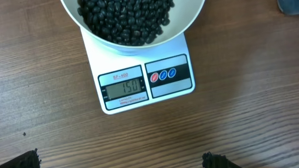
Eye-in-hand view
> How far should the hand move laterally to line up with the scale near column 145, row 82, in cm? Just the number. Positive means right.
3.0
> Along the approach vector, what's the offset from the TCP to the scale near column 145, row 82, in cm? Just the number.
18.6
